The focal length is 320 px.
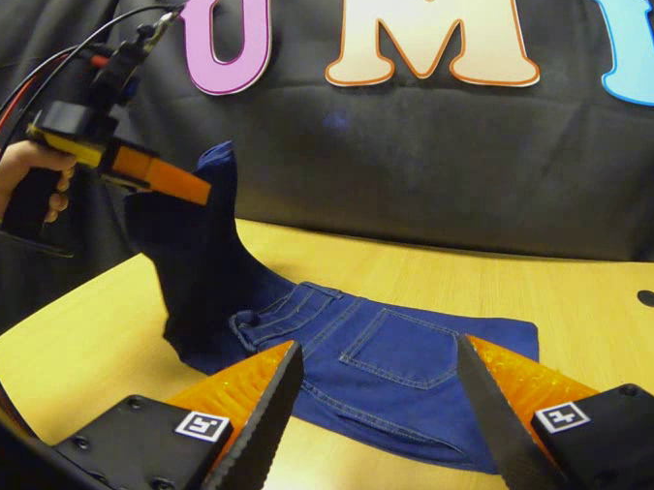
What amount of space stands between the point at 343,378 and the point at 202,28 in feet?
2.636

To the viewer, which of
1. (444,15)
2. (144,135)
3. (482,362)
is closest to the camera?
(482,362)

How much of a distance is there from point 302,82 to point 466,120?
310mm

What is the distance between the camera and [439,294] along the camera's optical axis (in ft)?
1.474

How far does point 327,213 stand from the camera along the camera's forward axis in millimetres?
641

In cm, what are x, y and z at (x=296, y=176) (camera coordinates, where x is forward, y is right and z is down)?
(62.2, -6.4, -15.7)

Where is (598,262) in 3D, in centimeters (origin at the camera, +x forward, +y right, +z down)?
(42.0, 50.5, 5.8)

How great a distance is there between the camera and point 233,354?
35.2 centimetres

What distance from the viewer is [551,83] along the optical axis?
327 mm

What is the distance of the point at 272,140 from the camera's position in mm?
596

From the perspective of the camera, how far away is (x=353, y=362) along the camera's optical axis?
1.028 feet

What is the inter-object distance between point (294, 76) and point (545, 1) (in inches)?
19.67

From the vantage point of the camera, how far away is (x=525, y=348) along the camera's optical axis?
0.936 ft

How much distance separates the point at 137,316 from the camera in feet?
1.529

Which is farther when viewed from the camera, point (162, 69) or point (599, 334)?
point (162, 69)

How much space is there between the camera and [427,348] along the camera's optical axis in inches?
12.69

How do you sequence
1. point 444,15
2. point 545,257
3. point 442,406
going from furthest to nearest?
point 545,257
point 444,15
point 442,406

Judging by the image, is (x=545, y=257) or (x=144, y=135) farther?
(x=144, y=135)

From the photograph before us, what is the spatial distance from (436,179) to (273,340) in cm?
39.3

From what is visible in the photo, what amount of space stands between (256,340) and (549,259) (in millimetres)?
520

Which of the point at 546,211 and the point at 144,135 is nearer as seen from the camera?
the point at 546,211

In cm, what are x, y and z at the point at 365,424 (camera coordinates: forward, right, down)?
(24.9, 2.8, 19.7)

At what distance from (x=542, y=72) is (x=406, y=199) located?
1.181ft
